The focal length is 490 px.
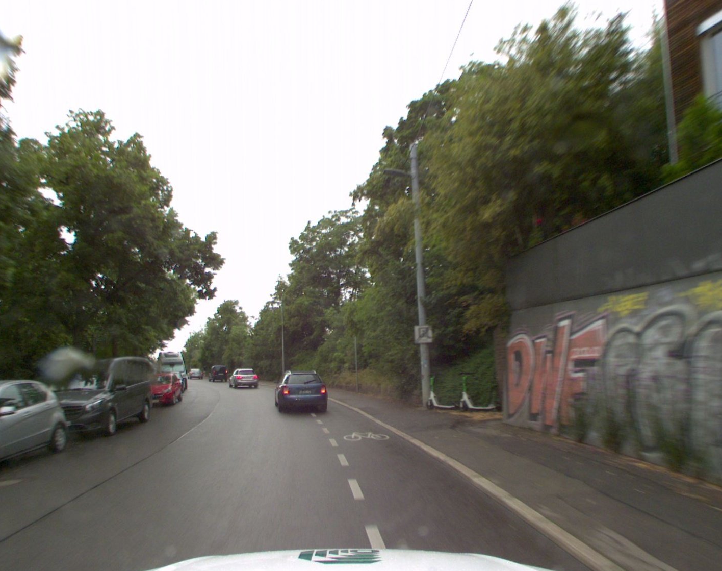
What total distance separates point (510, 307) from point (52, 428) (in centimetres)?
1024

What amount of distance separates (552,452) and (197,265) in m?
15.9

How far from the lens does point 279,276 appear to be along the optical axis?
53608mm

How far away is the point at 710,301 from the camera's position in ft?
19.5

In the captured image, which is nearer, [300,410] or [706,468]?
[706,468]

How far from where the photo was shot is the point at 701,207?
20.4ft

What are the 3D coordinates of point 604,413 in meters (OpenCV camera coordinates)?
(3.62, 1.92, 7.44)

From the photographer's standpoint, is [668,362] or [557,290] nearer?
[668,362]

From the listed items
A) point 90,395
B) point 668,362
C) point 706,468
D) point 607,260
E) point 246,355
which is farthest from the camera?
point 246,355

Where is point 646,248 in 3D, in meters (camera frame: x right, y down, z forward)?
(3.86, -0.44, 7.17)

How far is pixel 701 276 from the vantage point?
20.2ft

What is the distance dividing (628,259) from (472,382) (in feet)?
25.8

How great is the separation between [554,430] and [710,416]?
3.36m

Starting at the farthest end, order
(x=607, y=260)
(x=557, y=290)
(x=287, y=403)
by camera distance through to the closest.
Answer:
(x=287, y=403) > (x=557, y=290) > (x=607, y=260)

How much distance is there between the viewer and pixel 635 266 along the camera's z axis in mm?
7385

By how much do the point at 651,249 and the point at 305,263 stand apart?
35.2 metres

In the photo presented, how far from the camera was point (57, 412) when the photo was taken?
9.74 meters

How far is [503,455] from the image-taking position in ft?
24.0

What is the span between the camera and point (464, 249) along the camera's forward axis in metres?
12.4

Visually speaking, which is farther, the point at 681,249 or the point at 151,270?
the point at 151,270

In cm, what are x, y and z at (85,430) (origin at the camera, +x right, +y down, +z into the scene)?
(-690, 354, 1151)

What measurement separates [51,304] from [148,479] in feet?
42.0

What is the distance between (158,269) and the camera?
60.2ft
